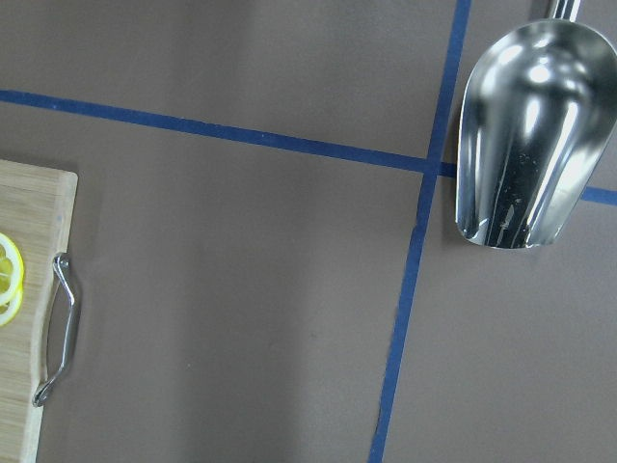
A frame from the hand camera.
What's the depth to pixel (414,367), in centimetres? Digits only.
32.8
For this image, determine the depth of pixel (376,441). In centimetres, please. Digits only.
33.2
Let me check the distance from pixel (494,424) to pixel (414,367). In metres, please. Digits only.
0.071
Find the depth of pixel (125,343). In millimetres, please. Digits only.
342
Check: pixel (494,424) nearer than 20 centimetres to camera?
No.
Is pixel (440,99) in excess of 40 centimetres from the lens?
No.
